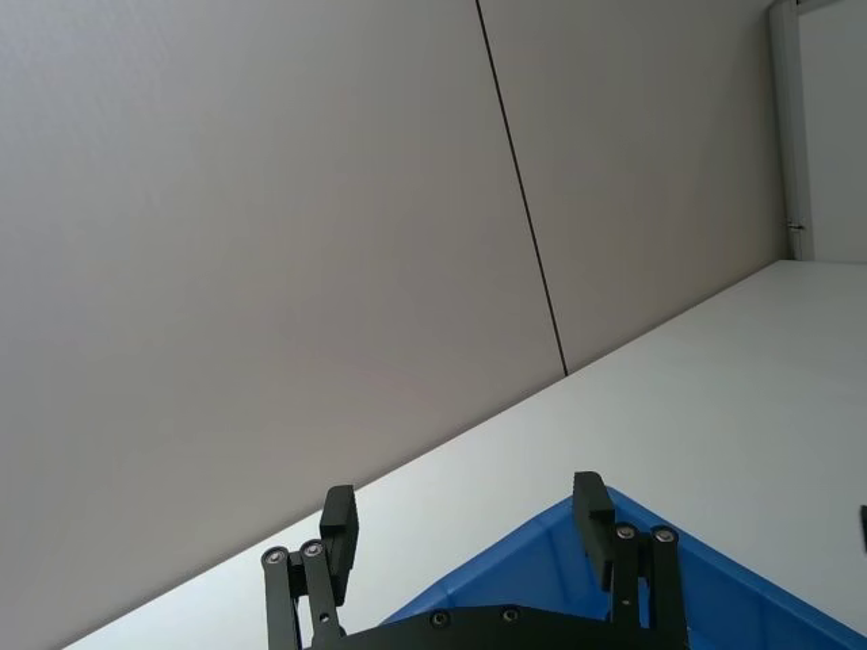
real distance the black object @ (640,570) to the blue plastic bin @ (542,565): 0.217 metres
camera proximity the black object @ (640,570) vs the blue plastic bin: the black object
